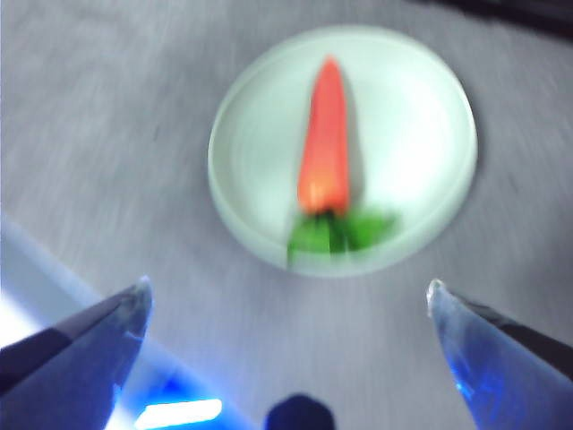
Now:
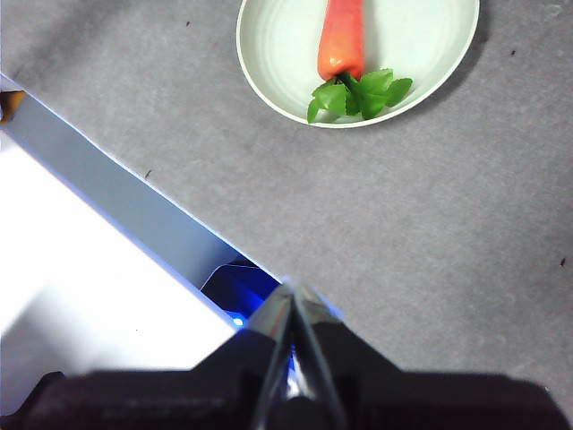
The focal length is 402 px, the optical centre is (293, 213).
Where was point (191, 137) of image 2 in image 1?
[154, 265]
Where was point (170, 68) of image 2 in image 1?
[135, 183]
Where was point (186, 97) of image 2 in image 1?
[151, 217]
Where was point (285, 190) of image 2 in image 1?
[260, 337]
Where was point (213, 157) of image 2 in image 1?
[179, 291]
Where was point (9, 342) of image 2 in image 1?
out of view
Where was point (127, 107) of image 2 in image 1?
[84, 227]
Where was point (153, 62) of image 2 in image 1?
[116, 175]
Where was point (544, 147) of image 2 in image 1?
[558, 302]
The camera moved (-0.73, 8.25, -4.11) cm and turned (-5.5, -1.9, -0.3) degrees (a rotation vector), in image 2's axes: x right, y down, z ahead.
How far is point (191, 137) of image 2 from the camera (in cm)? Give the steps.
Match in image 1: (154, 265)
Lens distortion: small
With the camera's turn undone = (154, 265) rotated by (5.5, 1.9, 0.3) degrees = (170, 225)
Shift in y = 225 − 137 = 88 px
Pixels from centre = 225 − 213 = 12 px
Depth = (focal length × move down − pixels from centre × move ahead) ÷ shift = (402 × 8.25 − 12 × (-4.11)) ÷ 88 = (3316.5 − (-49.32)) ÷ 88 = 3365.82 ÷ 88 = 38.2 cm
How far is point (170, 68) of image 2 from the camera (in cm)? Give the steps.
Match in image 1: (135, 183)
Lens distortion: small
With the camera's turn undone = (135, 183) rotated by (5.5, 1.9, 0.3) degrees = (149, 144)
Shift in y = 144 − 68 = 76 px
Pixels from centre = 144 − 213 = -69 px
Depth = (focal length × move down − pixels from centre × move ahead) ÷ shift = (402 × 8.25 − (-69) × (-4.11)) ÷ 76 = (3316.5 − 283.59) ÷ 76 = 3032.91 ÷ 76 = 39.9 cm
